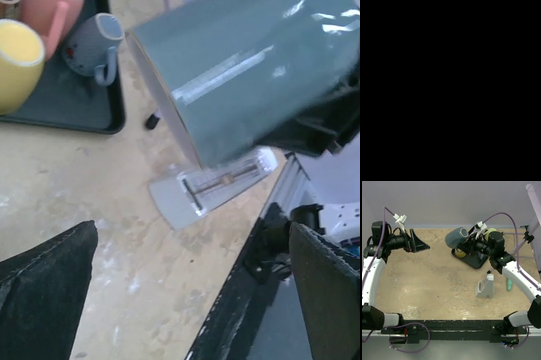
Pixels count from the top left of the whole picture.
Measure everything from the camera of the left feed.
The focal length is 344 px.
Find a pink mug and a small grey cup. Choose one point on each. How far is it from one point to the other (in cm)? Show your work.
Pink mug: pixel (51, 5), depth ~ 43.9 cm
Small grey cup: pixel (94, 45), depth ~ 49.3 cm
Difference across the image ~ 4.9 cm
Depth difference = 49.3 - 43.9 = 5.4 cm
Total distance = sqrt(difference across the image**2 + depth difference**2) = sqrt(4.9**2 + 5.4**2) = 7.3 cm
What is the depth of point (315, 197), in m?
0.963
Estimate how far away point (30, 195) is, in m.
0.431
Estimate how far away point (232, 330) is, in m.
0.597
